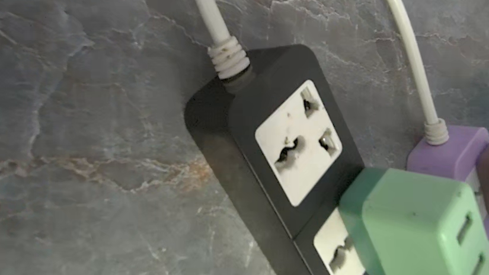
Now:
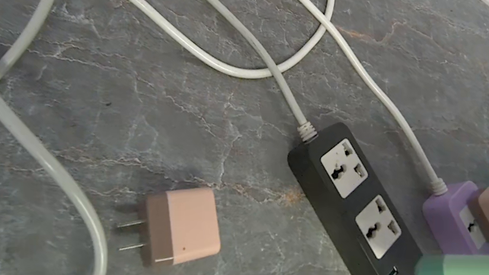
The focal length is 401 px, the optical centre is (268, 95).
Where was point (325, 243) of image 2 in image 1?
[254, 247]
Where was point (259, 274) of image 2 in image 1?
out of view
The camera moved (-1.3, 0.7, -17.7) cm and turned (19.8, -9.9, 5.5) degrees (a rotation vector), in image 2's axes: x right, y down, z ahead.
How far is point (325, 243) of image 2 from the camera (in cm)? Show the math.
Same point in image 1: (254, 247)
Lens distortion: small, but non-square pixels can throw off triangulation
Depth ≈ 32.1 cm
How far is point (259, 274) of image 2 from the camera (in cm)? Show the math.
Same point in image 1: out of view, so can't triangulate
Depth ≈ 28.9 cm
